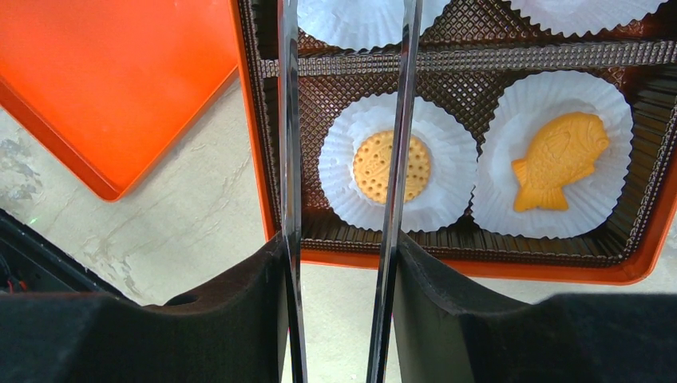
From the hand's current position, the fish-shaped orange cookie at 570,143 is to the right.
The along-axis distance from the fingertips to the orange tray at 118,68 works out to 136mm.
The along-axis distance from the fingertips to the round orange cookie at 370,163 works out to 70mm.
